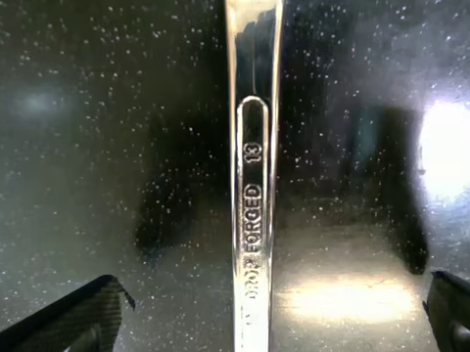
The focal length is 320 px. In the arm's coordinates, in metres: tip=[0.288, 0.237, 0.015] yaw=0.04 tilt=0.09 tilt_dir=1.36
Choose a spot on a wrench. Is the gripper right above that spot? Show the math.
Wrench: at (255, 197)
Where the gripper would land: (268, 276)
Offset right in the image ≈ -0.004 m
Offset up in the image ≈ 0.029 m
Image right, in the arm's axes = (cos(yaw), sin(yaw)) = (cos(0.04), sin(0.04)) = (0.999, 0.040)
Image up, in the arm's axes = (-sin(yaw), cos(yaw)) = (-0.040, 0.999)
Move = offset right · image right + offset up · image up = -0.004 · (0.999, 0.040) + 0.029 · (-0.040, 0.999) = (-0.005, 0.029) m
Target = tip + move = (0.288, 0.237) + (-0.005, 0.029) = (0.283, 0.266) m
Length of the move = √((-0.005)² + 0.029²) = 0.029 m
Lined up (within 0.02 m)? 0.029 ≥ 0.02, so no
